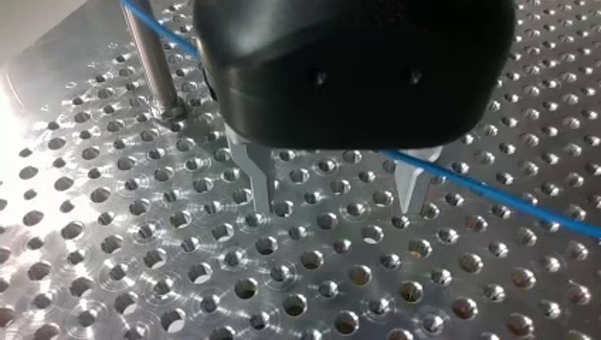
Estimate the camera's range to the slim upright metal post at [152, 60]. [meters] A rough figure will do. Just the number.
0.20
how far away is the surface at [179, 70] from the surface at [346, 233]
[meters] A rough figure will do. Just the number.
0.14
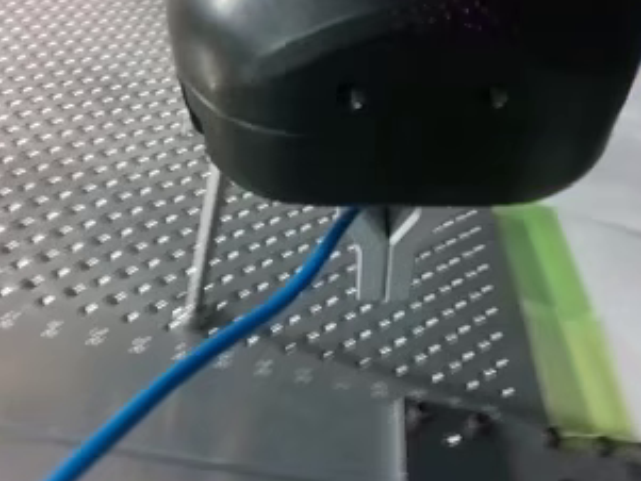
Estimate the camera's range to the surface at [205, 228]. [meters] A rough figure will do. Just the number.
0.29
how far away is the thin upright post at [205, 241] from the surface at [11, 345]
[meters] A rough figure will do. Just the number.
0.10
